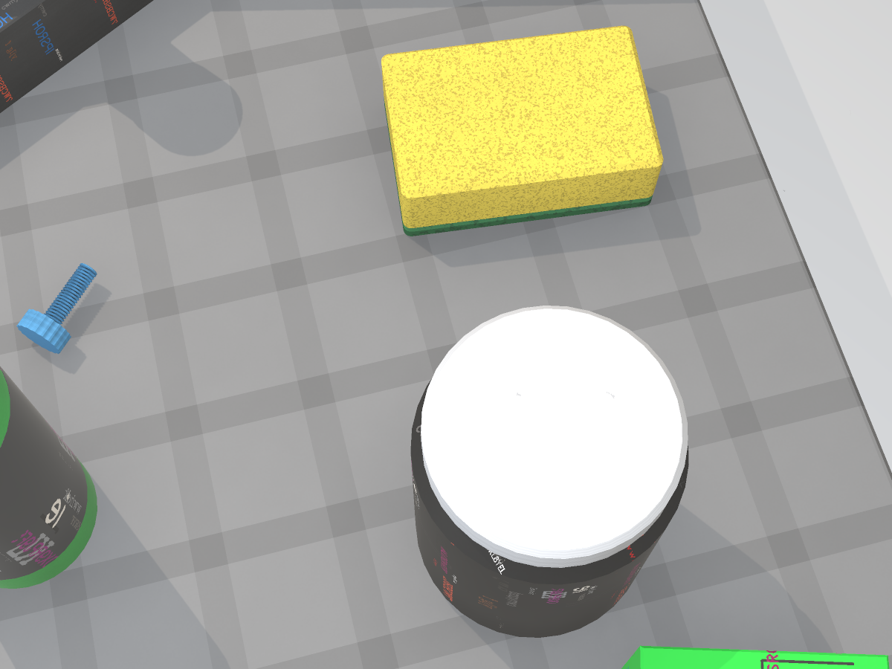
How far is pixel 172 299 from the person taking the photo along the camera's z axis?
1.708 feet

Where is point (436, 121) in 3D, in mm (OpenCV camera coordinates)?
(-4, -84, 513)

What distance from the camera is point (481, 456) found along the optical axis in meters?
0.377

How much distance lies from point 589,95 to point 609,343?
160 mm

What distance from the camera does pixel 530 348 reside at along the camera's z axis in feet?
1.279

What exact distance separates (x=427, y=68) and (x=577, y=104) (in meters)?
0.062

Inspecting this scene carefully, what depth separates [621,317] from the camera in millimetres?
518

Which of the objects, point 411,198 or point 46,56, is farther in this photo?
point 46,56

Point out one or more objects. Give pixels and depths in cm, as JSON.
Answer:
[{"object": "sponge", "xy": [519, 130], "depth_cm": 51.1}]

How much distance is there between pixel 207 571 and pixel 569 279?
7.12 inches

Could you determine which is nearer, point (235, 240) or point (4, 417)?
point (4, 417)

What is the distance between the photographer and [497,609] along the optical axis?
0.429m

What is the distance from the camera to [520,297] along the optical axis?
521 millimetres

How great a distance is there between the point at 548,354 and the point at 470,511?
53mm

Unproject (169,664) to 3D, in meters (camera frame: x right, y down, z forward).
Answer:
(-0.099, 0.117, 0.465)

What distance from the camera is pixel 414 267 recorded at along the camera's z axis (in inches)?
20.73

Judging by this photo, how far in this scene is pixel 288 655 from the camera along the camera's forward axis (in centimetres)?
46.6

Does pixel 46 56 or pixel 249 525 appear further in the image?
pixel 46 56
